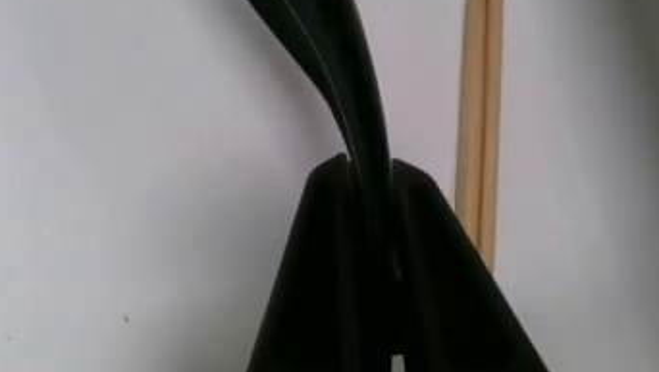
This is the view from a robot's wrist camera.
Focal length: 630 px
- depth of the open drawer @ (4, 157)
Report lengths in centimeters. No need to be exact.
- Roughly 17 cm.
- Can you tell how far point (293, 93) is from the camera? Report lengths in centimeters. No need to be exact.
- Roughly 19 cm from the viewpoint.
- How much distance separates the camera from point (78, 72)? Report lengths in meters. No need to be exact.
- Maybe 0.18 m.
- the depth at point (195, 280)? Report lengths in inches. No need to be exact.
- About 7 in from the camera.
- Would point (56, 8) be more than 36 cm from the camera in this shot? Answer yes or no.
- no
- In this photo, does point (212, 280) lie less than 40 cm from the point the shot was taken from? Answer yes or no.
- yes
